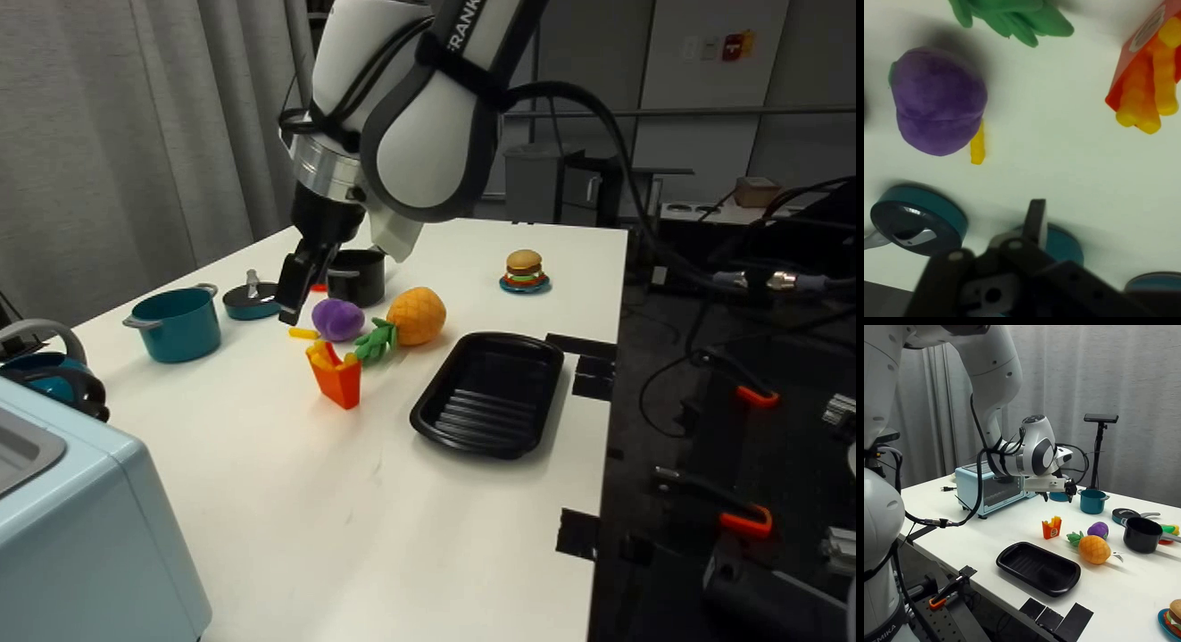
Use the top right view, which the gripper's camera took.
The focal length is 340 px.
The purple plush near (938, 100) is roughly 6 centimetres across.
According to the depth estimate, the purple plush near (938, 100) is 24 centimetres from the camera.
